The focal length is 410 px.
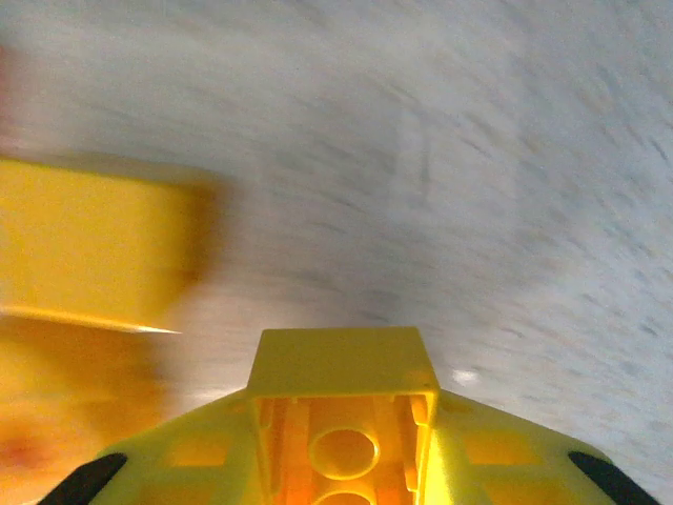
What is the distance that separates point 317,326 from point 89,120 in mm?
81

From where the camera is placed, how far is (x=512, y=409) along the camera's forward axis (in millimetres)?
127

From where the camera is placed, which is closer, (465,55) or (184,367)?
(465,55)

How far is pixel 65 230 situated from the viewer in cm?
8.0

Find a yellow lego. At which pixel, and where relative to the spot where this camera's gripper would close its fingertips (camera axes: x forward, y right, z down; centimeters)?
(342,384), offset (-2.3, -0.1, -1.3)

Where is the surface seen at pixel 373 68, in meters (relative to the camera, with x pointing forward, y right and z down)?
(0.100, 0.009, -0.046)

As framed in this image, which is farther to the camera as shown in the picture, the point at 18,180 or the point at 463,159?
the point at 463,159

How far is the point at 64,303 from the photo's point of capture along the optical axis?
8.4 cm

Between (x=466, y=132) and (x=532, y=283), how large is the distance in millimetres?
46

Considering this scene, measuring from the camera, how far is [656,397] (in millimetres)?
125

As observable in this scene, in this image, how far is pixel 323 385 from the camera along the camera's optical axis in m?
0.070

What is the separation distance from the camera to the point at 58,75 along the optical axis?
0.101 m

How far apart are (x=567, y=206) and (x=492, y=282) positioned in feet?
0.092

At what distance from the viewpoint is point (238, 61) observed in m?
0.100

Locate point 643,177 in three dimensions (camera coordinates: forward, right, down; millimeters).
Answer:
(107, 80, -21)

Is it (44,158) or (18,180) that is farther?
(44,158)

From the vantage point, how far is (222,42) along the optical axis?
0.099 m

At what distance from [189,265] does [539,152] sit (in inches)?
3.86
